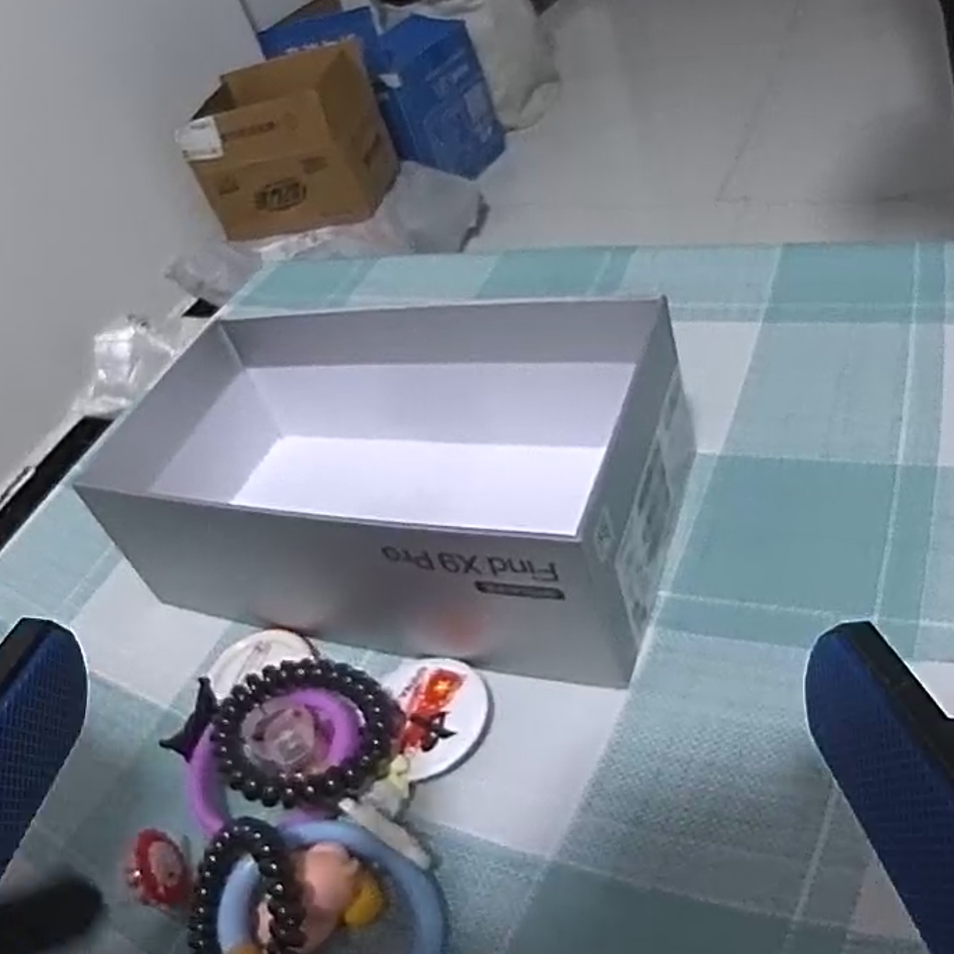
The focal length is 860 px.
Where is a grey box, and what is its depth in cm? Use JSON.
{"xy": [463, 480], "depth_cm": 30.6}
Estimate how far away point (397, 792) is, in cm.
20.6
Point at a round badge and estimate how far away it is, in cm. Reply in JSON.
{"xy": [439, 695], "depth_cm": 22.8}
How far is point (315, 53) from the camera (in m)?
1.256
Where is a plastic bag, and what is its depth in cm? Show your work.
Pixel: (431, 209)
Edges: (171, 265), (482, 195)
Size in the image = sqrt((482 - 171)^2 + (265 - 195)^2) = 319 px
Physical size: about 50.0 cm
Distance = focal length * physical size / size in the image = 860 * 50.0 / 319 = 134.8 cm
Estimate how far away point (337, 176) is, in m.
1.195
